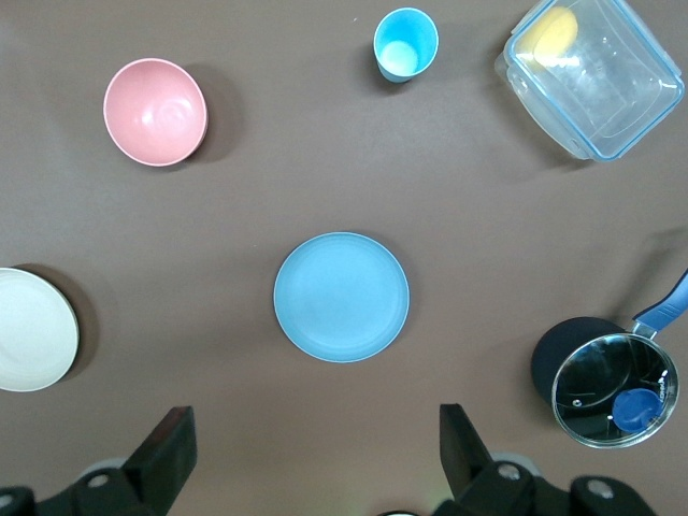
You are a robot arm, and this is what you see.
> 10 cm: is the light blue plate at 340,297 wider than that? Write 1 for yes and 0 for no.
1
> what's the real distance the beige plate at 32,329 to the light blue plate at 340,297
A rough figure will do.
48 cm
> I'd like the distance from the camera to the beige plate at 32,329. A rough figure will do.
64 cm
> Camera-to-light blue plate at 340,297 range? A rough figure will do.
63 cm
